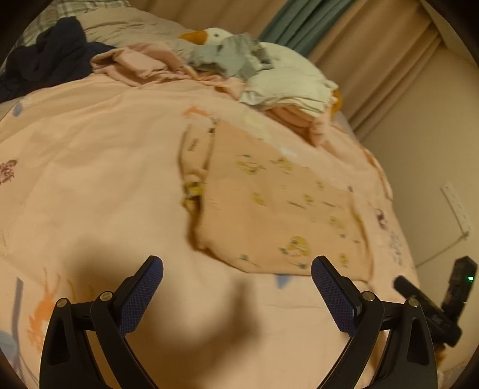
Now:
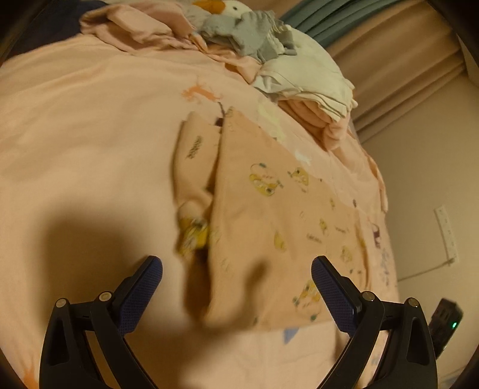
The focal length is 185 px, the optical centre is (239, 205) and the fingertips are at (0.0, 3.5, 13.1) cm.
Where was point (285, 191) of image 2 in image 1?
[267, 172]
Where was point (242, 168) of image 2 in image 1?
[228, 156]
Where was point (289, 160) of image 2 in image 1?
[272, 153]
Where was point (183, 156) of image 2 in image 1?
[185, 150]
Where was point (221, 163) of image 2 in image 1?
[212, 153]
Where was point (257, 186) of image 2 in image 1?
[241, 168]
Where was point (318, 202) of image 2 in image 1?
[302, 182]
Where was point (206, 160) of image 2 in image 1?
[201, 152]
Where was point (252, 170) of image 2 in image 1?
[237, 158]
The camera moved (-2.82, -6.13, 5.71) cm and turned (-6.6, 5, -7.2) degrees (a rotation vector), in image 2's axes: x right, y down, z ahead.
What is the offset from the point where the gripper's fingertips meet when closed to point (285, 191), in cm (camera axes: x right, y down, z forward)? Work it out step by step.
In image 1: (267, 172)
Lens distortion: small
Corrected for the turn = (267, 172) rotated by (6.6, -5, 7.2) degrees = (257, 153)
Disparity in y = 153 − 191 = -38 px
Pixels from centre = 153 − 205 = -52 px
Depth = (focal length × move down − pixels from centre × move ahead) / disparity = (185 × (-6.13) − (-52) × 5.71) / (-38) = (-1134.05 − (-296.92)) / (-38) = -837.13 / (-38) = 22.0 cm
Right of the camera ≈ 5.6 cm
Down from the camera ≈ -1.7 cm
From the fingertips = (right, down, depth) − fingertips = (5.6, -1.7, 22.0) − (0.0, 3.5, 13.1) = (5.6, -5.2, 8.9) cm
Between the fingers? no
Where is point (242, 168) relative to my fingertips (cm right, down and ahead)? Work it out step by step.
In image 1: (228, 156)
Lens distortion: small
Corrected for the turn = (228, 156) rotated by (6.6, -5, 7.2) degrees = (219, 130)
Disparity in y = 130 − 168 = -38 px
Pixels from centre = 130 − 205 = -75 px
Depth = (focal length × move down − pixels from centre × move ahead) / disparity = (185 × (-6.13) − (-75) × 5.71) / (-38) = (-1134.05 − (-428.25)) / (-38) = -705.8 / (-38) = 18.6 cm
Right of the camera = (x − centre x) × depth / focal length = (242 − 239) × 18.6 / 185 = 0.3 cm
Down from the camera = (y − centre y) × depth / focal length = (168 − 205) × 18.6 / 185 = -3.7 cm
From the fingertips = (right, down, depth) − fingertips = (0.3, -3.7, 18.6) − (0.0, 3.5, 13.1) = (0.3, -7.2, 5.5) cm
Between the fingers? no
